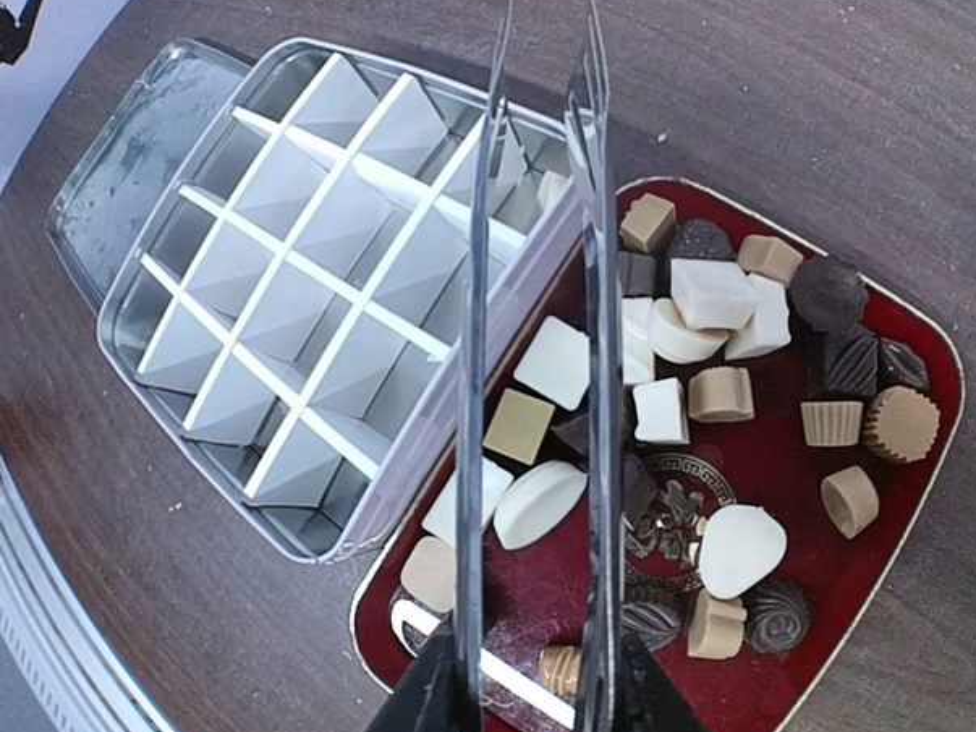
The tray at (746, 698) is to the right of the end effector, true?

Yes

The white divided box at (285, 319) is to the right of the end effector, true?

No

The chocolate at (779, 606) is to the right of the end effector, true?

Yes

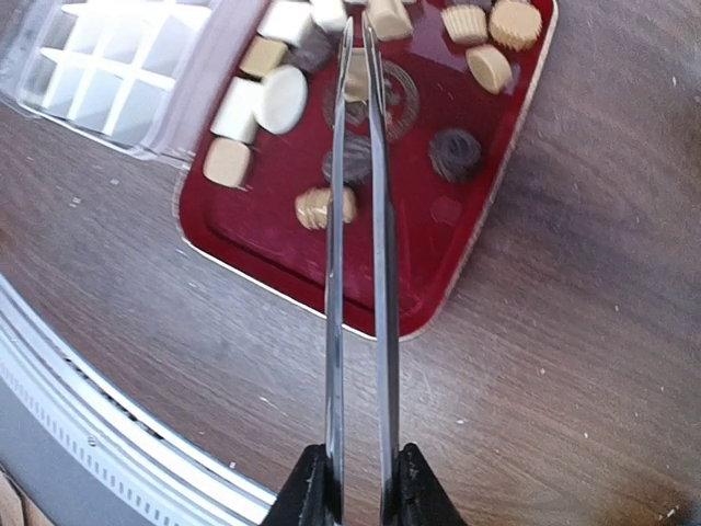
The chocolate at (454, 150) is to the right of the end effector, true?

Yes

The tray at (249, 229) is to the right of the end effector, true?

No

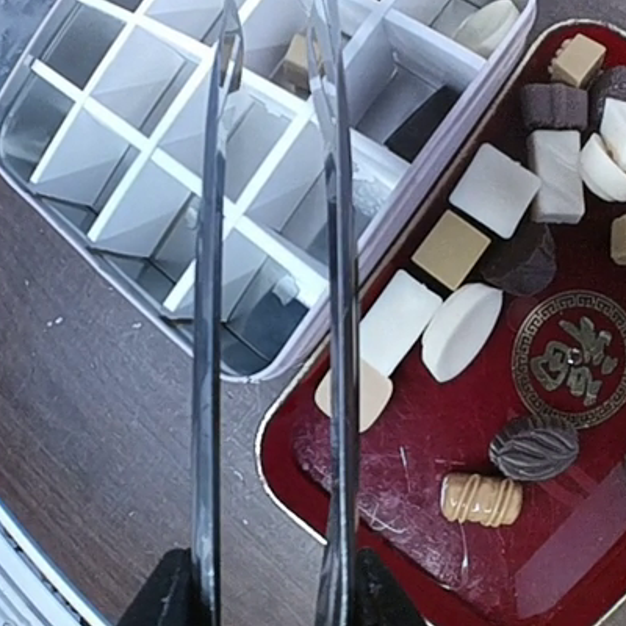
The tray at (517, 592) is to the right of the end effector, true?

Yes

